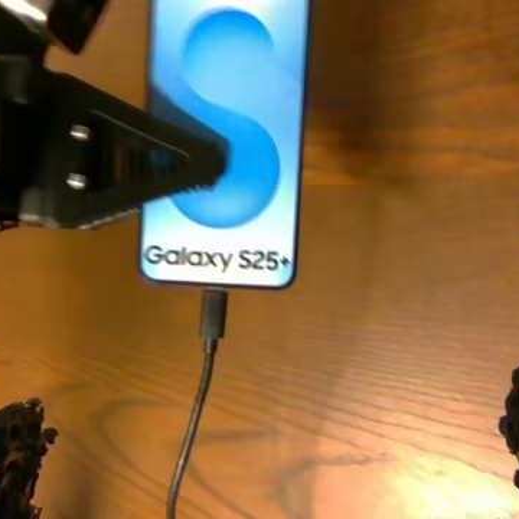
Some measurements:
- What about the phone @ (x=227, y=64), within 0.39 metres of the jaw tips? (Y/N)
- Y
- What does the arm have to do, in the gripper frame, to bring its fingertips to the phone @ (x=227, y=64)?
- 0.013 metres left, 0.063 metres up, 0.158 metres forward
